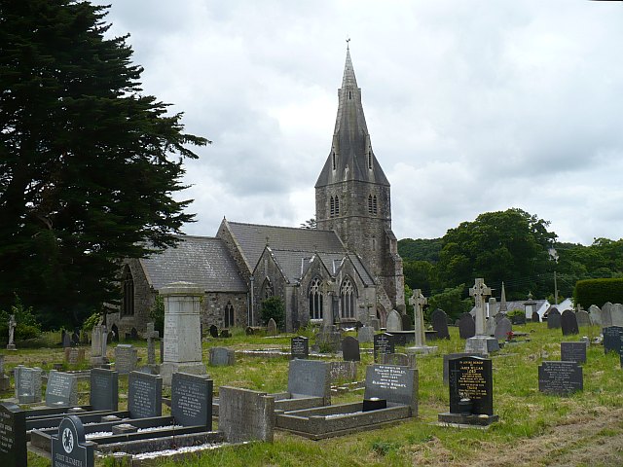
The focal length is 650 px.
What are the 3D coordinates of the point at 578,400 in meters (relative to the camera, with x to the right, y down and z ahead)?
(4.56, 2.85, 11.05)

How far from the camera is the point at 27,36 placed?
1739 cm

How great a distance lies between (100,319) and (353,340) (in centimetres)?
2038

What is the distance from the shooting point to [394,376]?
10.8 metres

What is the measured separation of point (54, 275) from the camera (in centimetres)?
1593

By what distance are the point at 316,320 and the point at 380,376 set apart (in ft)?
96.6

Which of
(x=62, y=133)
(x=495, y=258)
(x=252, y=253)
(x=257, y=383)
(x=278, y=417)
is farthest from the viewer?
(x=495, y=258)

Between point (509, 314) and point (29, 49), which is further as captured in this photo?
point (509, 314)

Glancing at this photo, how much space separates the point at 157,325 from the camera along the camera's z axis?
110 ft

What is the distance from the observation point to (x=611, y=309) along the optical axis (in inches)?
1031

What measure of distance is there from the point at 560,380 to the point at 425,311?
118 feet

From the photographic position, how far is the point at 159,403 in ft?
32.2

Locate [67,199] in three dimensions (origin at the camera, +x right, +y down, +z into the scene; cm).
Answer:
(-663, -91, 1761)

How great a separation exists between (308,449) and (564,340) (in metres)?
17.4

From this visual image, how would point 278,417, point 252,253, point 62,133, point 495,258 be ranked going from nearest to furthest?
point 278,417
point 62,133
point 252,253
point 495,258

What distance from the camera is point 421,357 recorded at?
19672mm

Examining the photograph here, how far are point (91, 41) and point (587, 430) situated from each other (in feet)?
53.8

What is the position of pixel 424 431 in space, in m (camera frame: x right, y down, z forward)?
(1.61, 2.81, 9.17)

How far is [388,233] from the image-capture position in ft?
167

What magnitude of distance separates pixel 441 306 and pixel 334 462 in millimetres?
40842

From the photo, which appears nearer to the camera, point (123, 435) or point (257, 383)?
point (123, 435)

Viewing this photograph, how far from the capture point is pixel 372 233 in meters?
50.4
